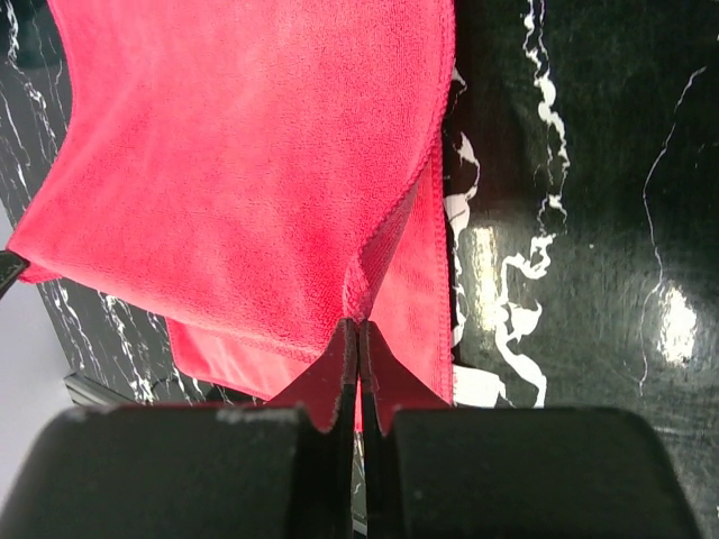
Compared with the spot at (370, 55), the spot at (155, 110) is farther from the lens by 71 millimeters.
Compared with the spot at (651, 65), the spot at (239, 271) is farther from the lens by 59 millimeters.
Looking at the spot at (591, 327) and the spot at (679, 98), the camera sits closer to the spot at (679, 98).
A string stretched from the spot at (651, 65) to the spot at (591, 327) would measure 106 millimeters.
The distance between the lens and the spot at (672, 292) is 172 millimeters.
